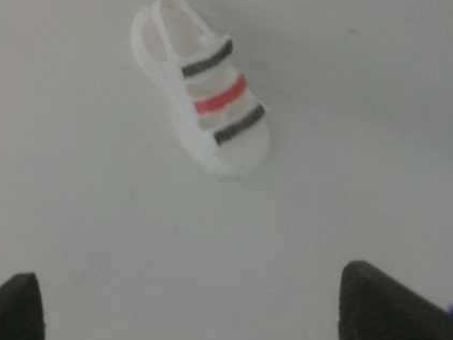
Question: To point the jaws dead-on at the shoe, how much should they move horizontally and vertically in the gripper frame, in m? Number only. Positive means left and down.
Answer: -0.012, -0.010

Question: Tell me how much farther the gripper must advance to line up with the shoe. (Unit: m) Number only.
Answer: 0.209

